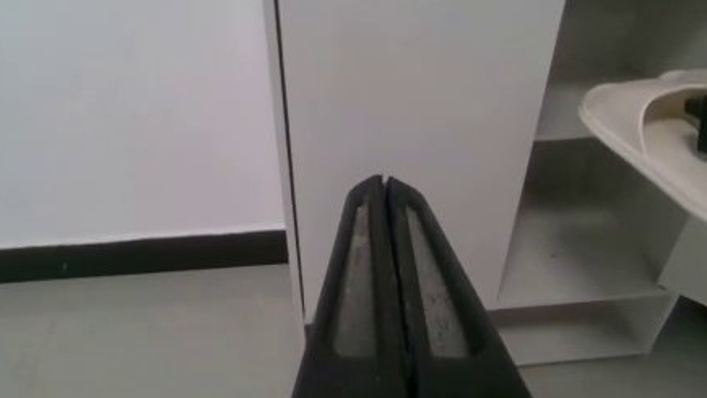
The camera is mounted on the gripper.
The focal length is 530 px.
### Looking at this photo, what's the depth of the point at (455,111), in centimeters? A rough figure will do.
38cm.

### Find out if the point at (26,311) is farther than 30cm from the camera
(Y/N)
Y.

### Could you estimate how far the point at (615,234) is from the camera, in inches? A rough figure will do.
23in.

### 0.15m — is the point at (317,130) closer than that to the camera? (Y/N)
N.

